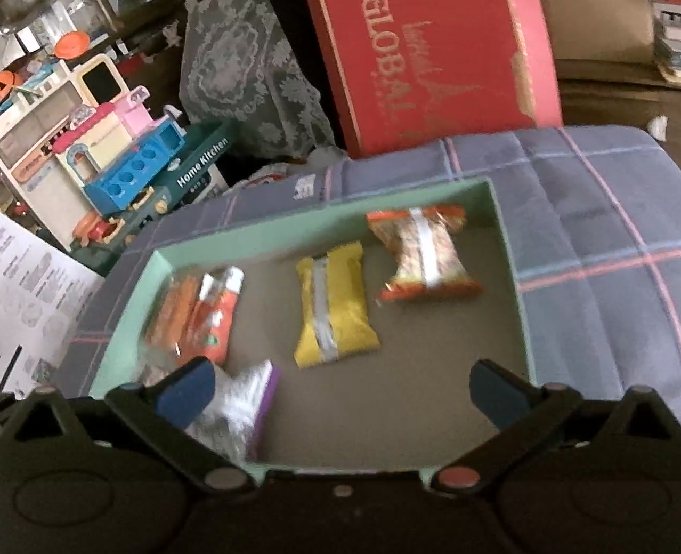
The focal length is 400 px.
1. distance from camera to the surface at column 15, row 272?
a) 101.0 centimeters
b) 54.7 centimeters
b)
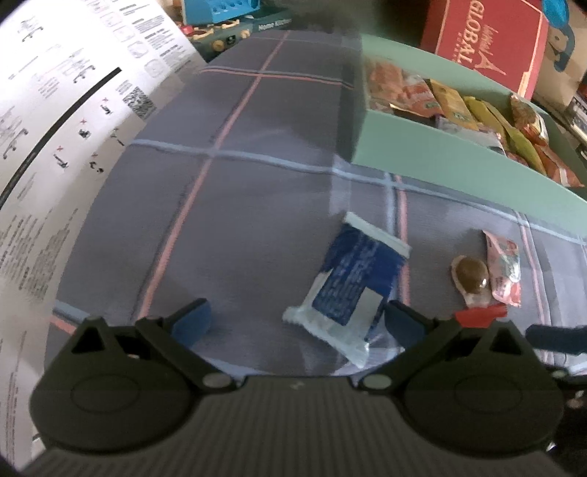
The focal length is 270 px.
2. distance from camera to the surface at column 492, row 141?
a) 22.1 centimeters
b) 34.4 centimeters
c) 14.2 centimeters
a)
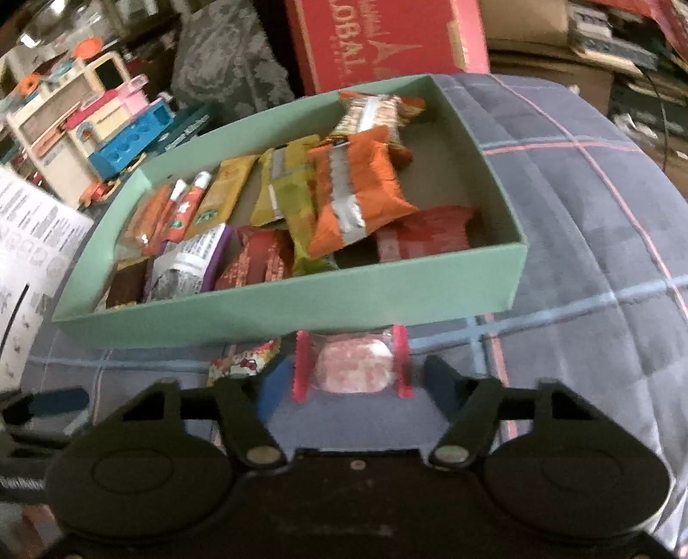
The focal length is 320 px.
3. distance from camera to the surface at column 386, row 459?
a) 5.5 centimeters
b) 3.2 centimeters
a)
